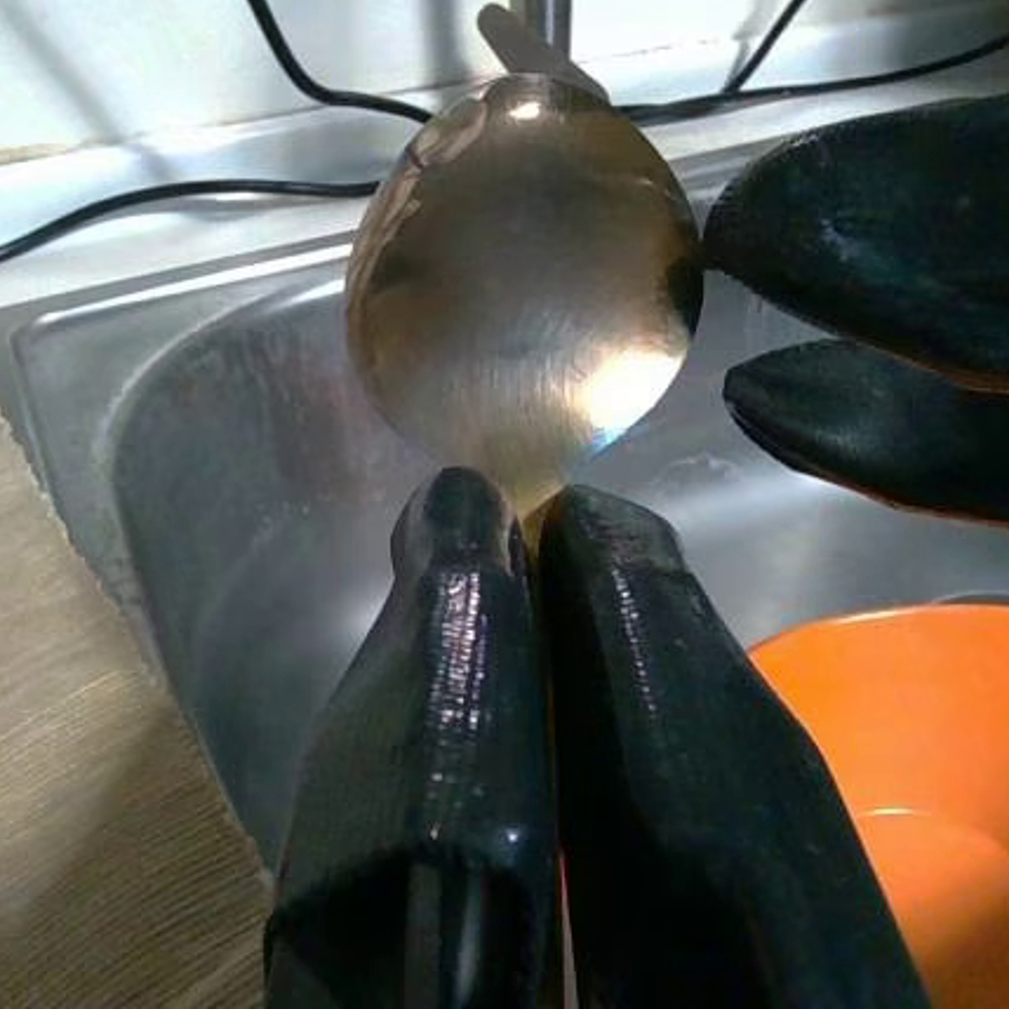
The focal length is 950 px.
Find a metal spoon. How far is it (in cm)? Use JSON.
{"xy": [525, 292], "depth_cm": 11.5}
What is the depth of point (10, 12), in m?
0.381
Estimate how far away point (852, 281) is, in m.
0.088
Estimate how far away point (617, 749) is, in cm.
6.3
